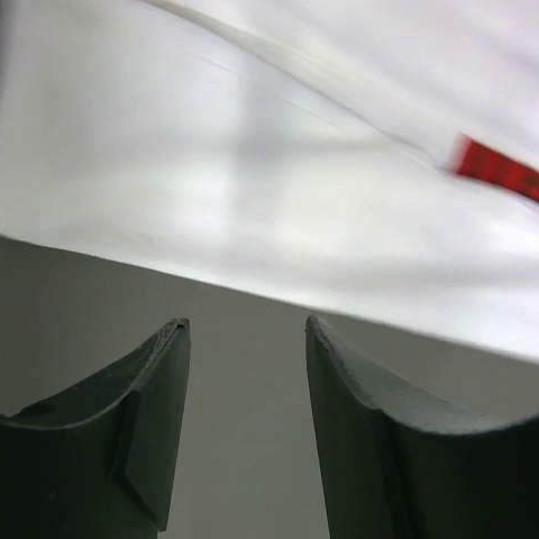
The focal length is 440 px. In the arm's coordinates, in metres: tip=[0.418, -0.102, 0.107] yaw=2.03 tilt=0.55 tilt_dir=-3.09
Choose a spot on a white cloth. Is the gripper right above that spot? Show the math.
White cloth: at (144, 143)
Going straight down, the gripper lands at: (208, 247)
Gap right in the picture ~ -0.028 m
Gap up in the picture ~ 0.054 m
Picture right, in the arm's axes = (cos(yaw), sin(yaw)) = (cos(2.03), sin(2.03)) = (-0.443, 0.896)
Picture up, in the arm's axes = (-sin(yaw), cos(yaw)) = (-0.896, -0.443)
Move = gap right * picture right + gap up * picture up = -0.028 * (-0.443, 0.896) + 0.054 * (-0.896, -0.443) = (-0.036, -0.049) m
Target = tip + move = (0.418, -0.102) + (-0.036, -0.049) = (0.382, -0.151) m
Distance to move = sqrt((-0.036)**2 + (-0.049)**2) = 0.061 m
Lined up (within 0.02 m)? 0.061 >= 0.02, so no
